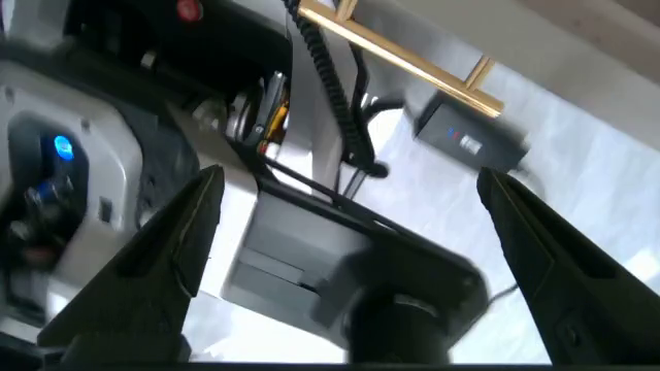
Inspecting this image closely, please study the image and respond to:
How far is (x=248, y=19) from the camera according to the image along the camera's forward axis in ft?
1.412
